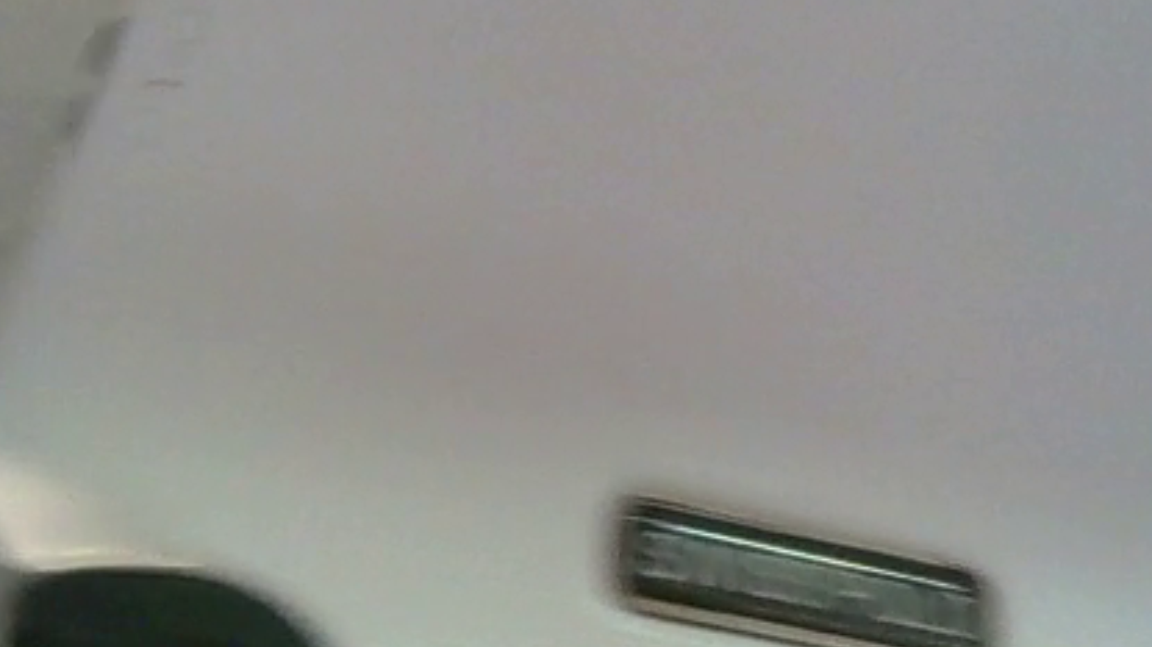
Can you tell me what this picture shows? It's a blurry close-up of a smooth, pale greyish surface with a shiny, dark-edged rectangular piece and a dark rounded shape near the bottom.
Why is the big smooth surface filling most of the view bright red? It isn't red; it's pale grey.
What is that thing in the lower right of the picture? It's a slim, tilted rectangular piece with dark edges and a shiny, glassy or metallic look, though I can't tell exactly what it is.
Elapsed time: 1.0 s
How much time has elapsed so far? The elapsed time is 1.0 s.
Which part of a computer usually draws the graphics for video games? The graphics card, or GPU.
